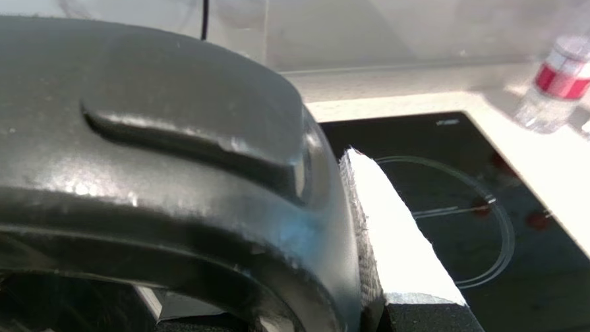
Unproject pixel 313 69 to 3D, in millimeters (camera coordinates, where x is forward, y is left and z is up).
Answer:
(622, -25, 137)

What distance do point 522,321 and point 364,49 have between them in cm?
39.7

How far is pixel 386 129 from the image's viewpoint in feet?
1.985

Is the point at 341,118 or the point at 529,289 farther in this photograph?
the point at 341,118

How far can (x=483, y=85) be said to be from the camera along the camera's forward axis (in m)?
0.733

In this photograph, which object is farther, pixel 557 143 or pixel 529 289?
pixel 557 143

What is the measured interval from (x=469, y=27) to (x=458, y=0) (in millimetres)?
54

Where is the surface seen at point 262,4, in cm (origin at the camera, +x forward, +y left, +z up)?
(53.8, 4.2, 19.9)

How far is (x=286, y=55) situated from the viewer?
59.7 centimetres

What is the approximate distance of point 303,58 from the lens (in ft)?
1.982

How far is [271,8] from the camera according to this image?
54.6 cm

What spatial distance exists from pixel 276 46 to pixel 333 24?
8.1 cm

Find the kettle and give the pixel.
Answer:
[88, 146]

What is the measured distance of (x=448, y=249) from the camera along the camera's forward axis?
0.471m

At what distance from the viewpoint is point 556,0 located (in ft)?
2.238

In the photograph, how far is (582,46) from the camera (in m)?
0.562

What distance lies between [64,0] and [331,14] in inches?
12.74
